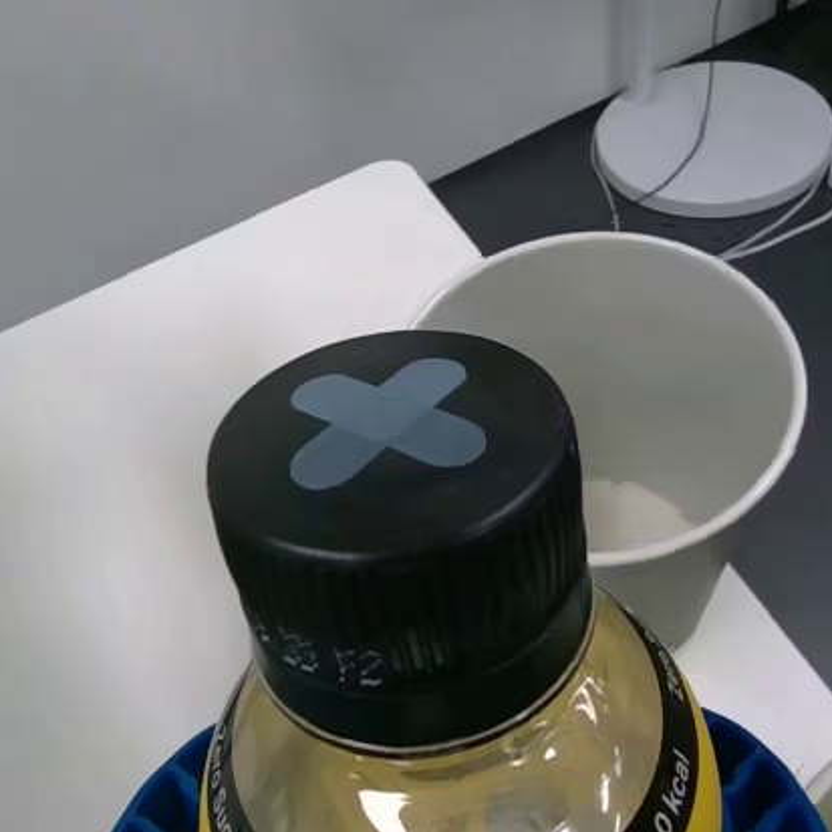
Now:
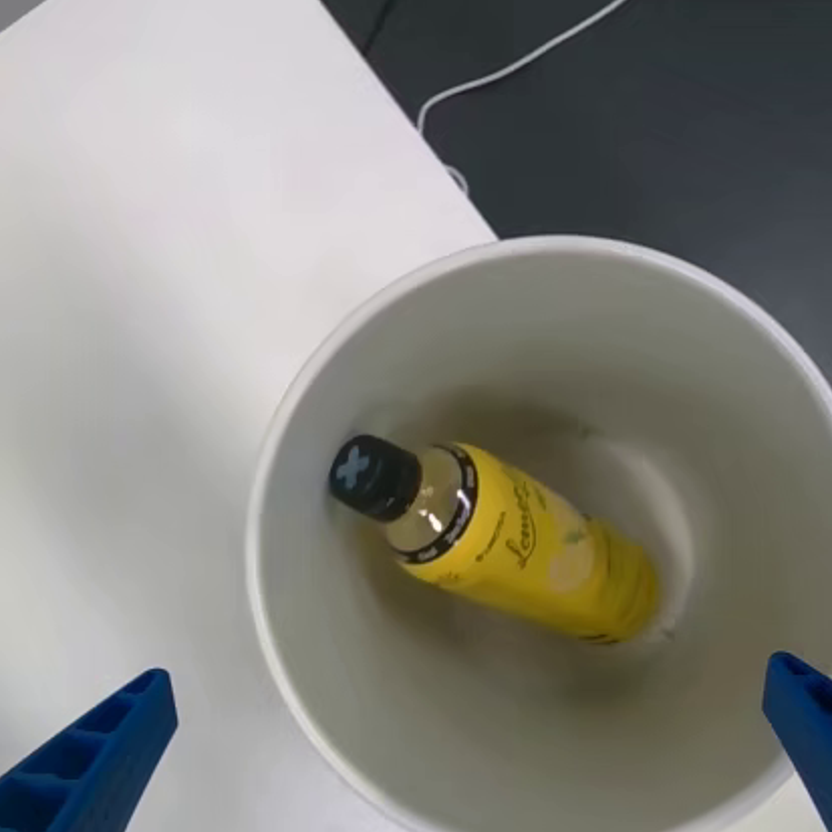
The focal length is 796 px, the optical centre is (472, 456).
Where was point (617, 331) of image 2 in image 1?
[639, 325]
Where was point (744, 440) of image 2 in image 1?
[727, 397]
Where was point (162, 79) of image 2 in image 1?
[329, 249]
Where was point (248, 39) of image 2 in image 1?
[395, 230]
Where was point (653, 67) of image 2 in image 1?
hidden
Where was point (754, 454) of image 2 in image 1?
[734, 404]
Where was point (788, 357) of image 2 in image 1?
[744, 292]
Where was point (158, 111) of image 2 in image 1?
[322, 267]
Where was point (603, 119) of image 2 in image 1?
hidden
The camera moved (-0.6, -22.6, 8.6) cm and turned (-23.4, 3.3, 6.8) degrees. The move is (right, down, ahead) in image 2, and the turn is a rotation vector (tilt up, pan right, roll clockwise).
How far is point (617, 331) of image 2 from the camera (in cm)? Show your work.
Match in image 1: (639, 325)
Lens distortion: small
Without the rotation = (639, 325) rotated by (23.4, -3.3, -6.8) degrees = (575, -72)
Shift in y = -72 − 331 = -403 px
Pixels from centre = -72 − 456 = -528 px
Depth = (focal length × move down − pixels from centre × move ahead) / shift = (796 × (-22.6) − (-528) × 8.6) / (-403) = (-17989.6 − (-4540.8)) / (-403) = -13448.8 / (-403) = 33.4 cm
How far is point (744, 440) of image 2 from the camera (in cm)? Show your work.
Match in image 1: (727, 397)
Lens distortion: small
Without the rotation = (727, 397) rotated by (23.4, -3.3, -6.8) degrees = (676, 12)
Shift in y = 12 − 440 = -428 px
Pixels from centre = 12 − 456 = -444 px
Depth = (focal length × move down − pixels from centre × move ahead) / shift = (796 × (-22.6) − (-444) × 8.6) / (-428) = (-17989.6 − (-3818.4)) / (-428) = -14171.2 / (-428) = 33.1 cm
